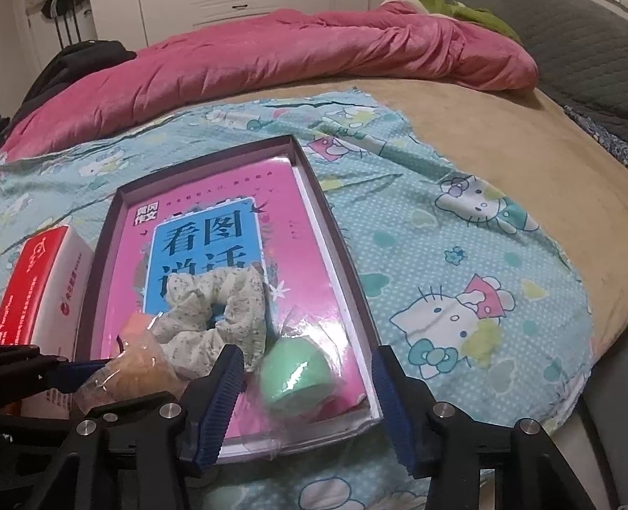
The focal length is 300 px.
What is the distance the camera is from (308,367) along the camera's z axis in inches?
5.81

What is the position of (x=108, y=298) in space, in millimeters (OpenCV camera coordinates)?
(-199, 39, 241)

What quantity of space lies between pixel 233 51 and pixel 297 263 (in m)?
0.538

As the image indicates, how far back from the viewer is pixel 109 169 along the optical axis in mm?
388

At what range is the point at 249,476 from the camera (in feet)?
0.483

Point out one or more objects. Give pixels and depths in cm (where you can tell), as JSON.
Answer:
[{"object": "floral scrunchie", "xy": [219, 316]}, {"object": "wrapped green sponge", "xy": [295, 382], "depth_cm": 14.1}, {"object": "pink book", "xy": [307, 252], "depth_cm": 25.0}]

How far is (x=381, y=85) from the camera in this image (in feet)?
1.936

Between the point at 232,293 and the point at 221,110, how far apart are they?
0.398m

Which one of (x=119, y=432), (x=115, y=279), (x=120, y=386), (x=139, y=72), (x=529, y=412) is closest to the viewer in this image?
(x=119, y=432)

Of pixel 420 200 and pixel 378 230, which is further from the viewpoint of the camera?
pixel 420 200

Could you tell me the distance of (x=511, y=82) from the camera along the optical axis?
0.608 metres

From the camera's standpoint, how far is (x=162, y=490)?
4.4cm

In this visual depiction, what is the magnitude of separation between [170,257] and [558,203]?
52.0cm

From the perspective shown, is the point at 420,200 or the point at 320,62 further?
the point at 320,62

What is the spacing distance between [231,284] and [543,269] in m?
0.306

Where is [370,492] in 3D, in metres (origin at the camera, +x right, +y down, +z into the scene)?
(0.037, 0.151, 0.146)

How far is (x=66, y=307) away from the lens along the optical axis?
0.589 ft

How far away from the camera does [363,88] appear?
1.847ft
